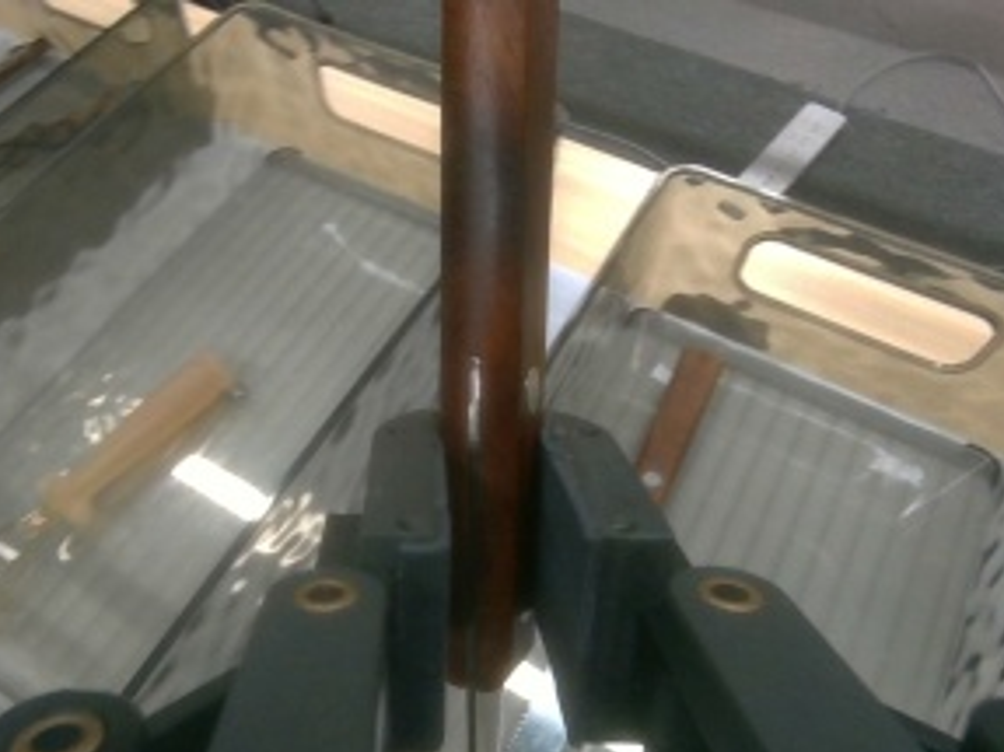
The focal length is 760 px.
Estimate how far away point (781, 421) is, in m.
0.292
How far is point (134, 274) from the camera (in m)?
0.335
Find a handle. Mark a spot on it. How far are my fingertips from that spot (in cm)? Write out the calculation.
Where the fingertips would meet: at (478, 464), depth ≈ 11.2 cm
Handle: at (201, 382), depth ≈ 29.4 cm
Ahead = object depth - fingertip depth = 29.4 - 11.2 = 18.2 cm
Right of the fingertips ≈ -9.3 cm
Down from the fingertips ≈ -2.1 cm
Total distance = √(ahead² + right² + down²) = √(18.2² + (-9.3)² + (-2.1)²) = 20.5 cm
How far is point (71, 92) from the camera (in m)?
0.306
